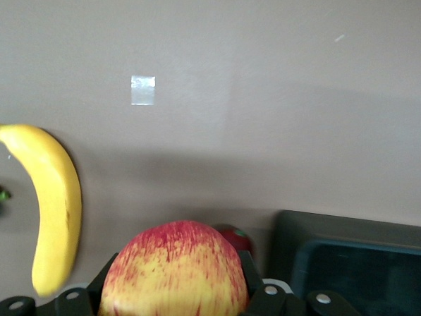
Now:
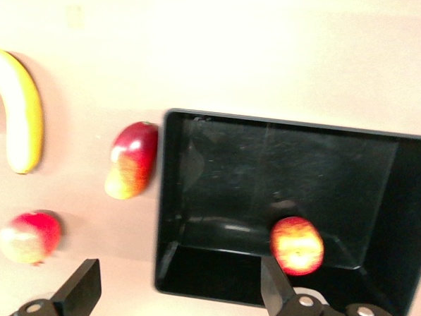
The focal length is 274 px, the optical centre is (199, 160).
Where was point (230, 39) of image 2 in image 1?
[338, 130]
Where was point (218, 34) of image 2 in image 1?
[325, 124]
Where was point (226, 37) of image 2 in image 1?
[334, 128]
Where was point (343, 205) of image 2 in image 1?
out of view
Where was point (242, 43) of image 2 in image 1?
[351, 135]
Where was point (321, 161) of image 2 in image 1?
out of view
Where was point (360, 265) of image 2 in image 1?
out of view
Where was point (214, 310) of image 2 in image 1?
out of view
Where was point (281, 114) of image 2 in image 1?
[390, 218]
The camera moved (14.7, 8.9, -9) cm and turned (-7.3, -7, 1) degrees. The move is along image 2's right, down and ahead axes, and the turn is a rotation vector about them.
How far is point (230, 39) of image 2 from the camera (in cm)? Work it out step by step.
Same point in image 1: (338, 130)
Lens distortion: small
Corrected for the turn = (338, 130) rotated by (7.3, 7, -1) degrees = (386, 87)
Parallax in x = 386 - 230 = 156 px
Pixels from centre = 386 - 199 = 187 px
Depth = (focal length × move right - pixels from centre × move ahead) / parallax = (274 × 14.7 - 187 × (-9)) / 156 = (4027.8 - (-1683)) / 156 = 5710.8 / 156 = 36.6 cm
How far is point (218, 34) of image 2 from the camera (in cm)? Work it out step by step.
Same point in image 1: (325, 124)
Lens distortion: small
Corrected for the turn = (325, 124) rotated by (7.3, 7, -1) degrees = (371, 81)
Parallax in x = 371 - 218 = 153 px
Pixels from centre = 371 - 199 = 172 px
Depth = (focal length × move right - pixels from centre × move ahead) / parallax = (274 × 14.7 - 172 × (-9)) / 153 = (4027.8 - (-1548)) / 153 = 5575.8 / 153 = 36.4 cm
